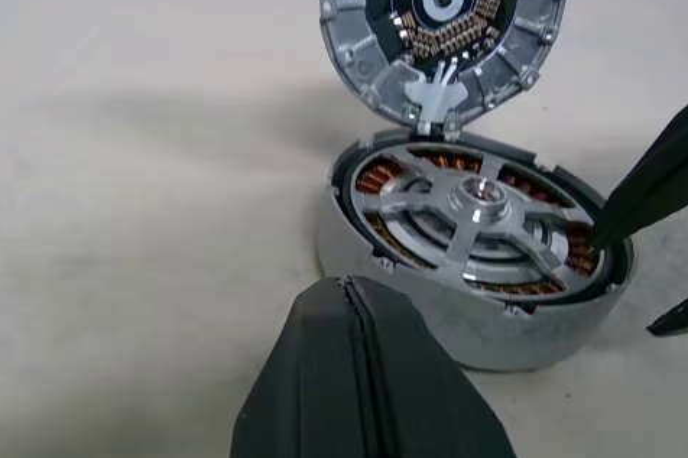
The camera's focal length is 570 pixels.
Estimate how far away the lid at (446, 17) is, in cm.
20.2
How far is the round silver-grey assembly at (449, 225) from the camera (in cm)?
17.9
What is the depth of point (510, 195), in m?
0.190
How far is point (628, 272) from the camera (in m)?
0.165
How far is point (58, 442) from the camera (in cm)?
12.9
